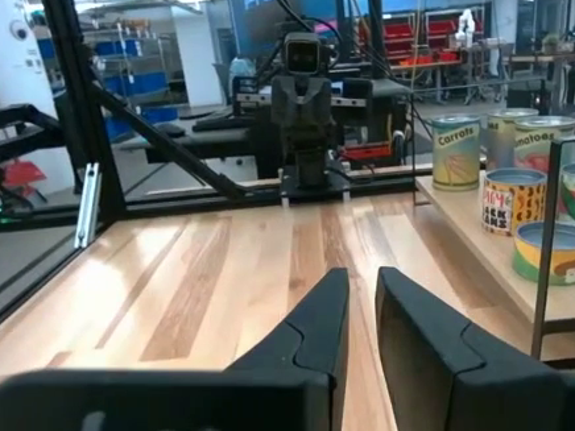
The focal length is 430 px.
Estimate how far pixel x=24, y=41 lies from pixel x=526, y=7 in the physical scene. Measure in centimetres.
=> 415
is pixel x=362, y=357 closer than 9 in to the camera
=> no
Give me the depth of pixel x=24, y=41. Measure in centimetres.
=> 327
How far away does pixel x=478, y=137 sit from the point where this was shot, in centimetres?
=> 56
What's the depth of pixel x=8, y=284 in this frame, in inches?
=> 23
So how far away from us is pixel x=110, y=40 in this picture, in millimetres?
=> 3976
